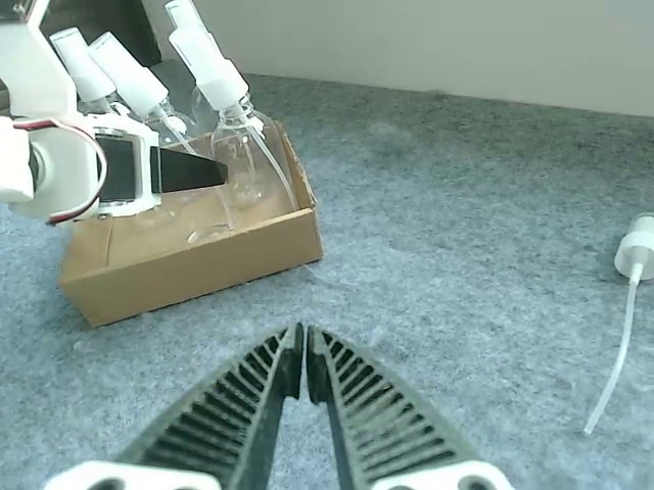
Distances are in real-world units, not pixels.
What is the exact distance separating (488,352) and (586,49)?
29.2 cm

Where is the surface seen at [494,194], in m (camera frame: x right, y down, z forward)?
(0.113, -0.037, 0.335)

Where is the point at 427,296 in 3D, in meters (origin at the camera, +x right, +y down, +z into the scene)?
(0.052, 0.030, 0.269)

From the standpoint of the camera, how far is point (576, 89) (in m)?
0.405

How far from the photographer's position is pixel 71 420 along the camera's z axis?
0.241 metres

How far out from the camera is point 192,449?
81 millimetres

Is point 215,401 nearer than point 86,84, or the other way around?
point 215,401

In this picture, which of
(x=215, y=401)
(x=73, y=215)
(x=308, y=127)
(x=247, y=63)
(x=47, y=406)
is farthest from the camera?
(x=247, y=63)

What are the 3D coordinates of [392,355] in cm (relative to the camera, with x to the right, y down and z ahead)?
(2.8, 5.8, 24.2)

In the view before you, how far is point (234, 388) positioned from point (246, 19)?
1.886 feet

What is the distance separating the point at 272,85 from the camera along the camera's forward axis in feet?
1.876

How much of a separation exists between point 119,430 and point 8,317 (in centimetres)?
14.2

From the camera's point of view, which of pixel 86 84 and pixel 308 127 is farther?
pixel 308 127

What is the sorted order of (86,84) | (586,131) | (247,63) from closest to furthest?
1. (86,84)
2. (586,131)
3. (247,63)

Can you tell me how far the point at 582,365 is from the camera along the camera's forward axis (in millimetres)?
221

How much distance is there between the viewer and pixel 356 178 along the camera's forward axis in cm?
38.0

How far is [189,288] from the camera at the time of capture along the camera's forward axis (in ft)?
0.949

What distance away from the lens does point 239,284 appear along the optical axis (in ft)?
0.988

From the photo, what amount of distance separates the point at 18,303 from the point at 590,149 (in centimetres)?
43.4

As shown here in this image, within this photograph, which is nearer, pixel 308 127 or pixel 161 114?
pixel 161 114

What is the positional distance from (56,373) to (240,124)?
0.585 ft

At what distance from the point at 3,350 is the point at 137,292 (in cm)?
9.5

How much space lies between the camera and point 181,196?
394 mm
